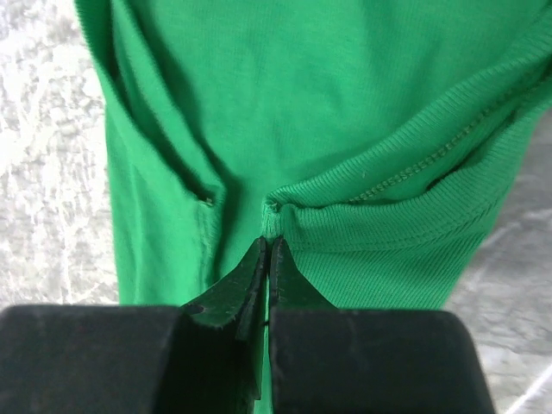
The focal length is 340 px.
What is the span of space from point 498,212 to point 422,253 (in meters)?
0.034

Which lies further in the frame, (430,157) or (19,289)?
(19,289)

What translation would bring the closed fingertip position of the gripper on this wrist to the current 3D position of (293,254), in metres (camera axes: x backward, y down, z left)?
(-0.012, 0.005, -0.011)

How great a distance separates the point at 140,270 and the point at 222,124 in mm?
108

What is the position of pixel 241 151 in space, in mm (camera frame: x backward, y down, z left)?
(-161, -26, 19)

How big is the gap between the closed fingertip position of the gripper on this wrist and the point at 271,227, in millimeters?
9

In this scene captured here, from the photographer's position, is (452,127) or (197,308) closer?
(197,308)

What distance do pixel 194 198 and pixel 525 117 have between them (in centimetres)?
13.8

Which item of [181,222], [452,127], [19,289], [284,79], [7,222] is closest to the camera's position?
[452,127]

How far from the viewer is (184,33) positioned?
151mm

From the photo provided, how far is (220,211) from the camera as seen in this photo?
0.166m

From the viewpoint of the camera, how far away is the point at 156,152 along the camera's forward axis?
166 mm

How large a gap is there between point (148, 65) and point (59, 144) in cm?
10.5

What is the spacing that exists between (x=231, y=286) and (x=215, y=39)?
4.41 inches

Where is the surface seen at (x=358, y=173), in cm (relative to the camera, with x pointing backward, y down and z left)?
(-13.9, -1.3, -3.1)

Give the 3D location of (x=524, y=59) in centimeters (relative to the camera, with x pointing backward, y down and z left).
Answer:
(-11.0, -4.8, -8.0)

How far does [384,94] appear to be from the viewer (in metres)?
0.130

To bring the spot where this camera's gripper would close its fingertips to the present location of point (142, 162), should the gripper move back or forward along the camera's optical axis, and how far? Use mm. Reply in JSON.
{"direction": "forward", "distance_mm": 24}

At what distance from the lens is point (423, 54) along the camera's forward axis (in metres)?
0.124

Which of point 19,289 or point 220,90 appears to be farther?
point 19,289

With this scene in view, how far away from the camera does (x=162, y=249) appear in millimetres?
199

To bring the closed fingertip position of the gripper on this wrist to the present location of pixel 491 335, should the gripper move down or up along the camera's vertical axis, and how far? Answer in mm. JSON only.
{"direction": "down", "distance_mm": 42}

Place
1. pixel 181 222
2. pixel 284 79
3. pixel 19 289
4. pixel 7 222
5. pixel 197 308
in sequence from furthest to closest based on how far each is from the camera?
pixel 19 289 > pixel 7 222 > pixel 181 222 > pixel 284 79 > pixel 197 308

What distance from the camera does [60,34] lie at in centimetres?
18.7

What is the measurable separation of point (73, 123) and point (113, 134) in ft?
0.141

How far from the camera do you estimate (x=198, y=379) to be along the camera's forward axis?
43 millimetres

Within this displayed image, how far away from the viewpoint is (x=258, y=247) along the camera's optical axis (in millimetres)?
131
